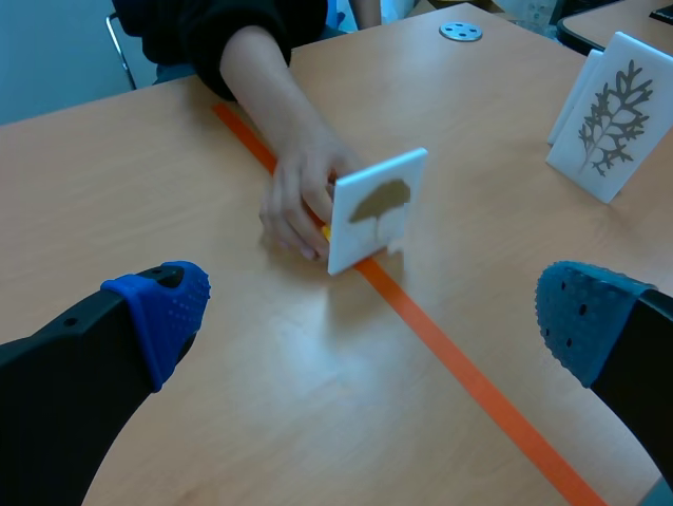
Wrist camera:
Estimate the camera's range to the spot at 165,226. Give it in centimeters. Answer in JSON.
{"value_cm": 41.9}
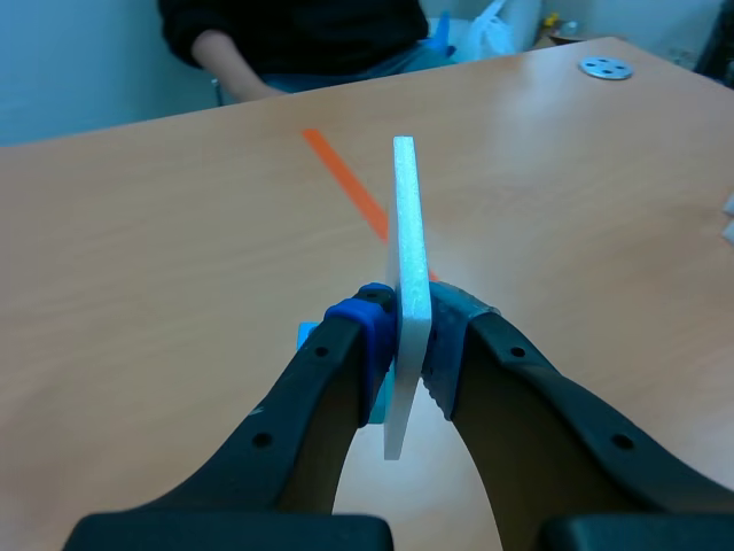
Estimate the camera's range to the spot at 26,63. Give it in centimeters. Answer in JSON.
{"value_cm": 75.0}
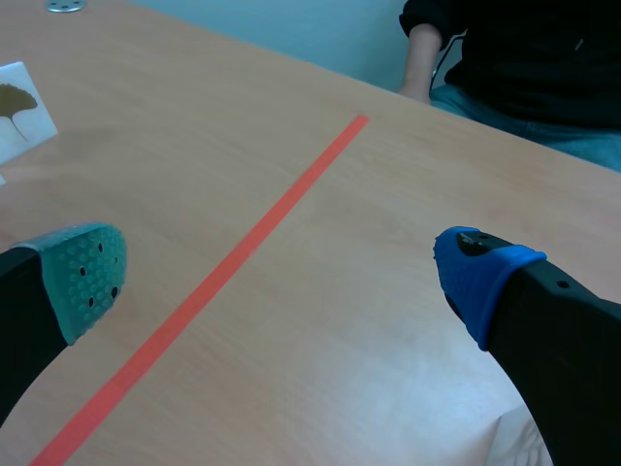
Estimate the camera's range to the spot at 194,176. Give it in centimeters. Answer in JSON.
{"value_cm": 47.5}
